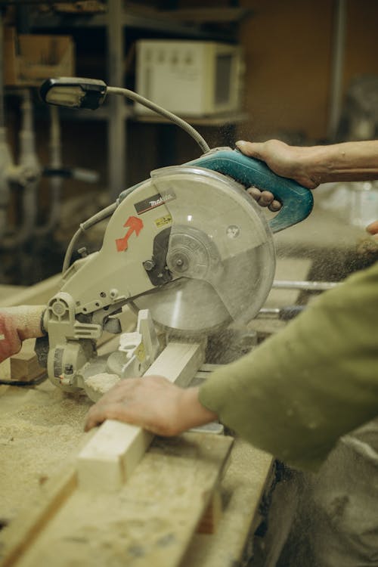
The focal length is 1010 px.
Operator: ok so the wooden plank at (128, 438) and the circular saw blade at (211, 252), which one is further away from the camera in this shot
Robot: It would be the circular saw blade.
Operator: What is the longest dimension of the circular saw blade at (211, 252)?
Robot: That's around 0.8 ft.
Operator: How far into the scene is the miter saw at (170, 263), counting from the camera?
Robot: 5.3 ft from the camera.
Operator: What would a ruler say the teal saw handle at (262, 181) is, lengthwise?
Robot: I'd put the teal saw handle at (262, 181) at 0.6 ft.
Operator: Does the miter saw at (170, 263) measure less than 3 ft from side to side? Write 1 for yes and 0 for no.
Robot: 1
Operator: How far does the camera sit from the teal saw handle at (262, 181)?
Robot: I'd estimate 5.5 ft.
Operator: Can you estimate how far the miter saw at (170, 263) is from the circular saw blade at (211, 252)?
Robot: Somewhere around 0.2 ft.
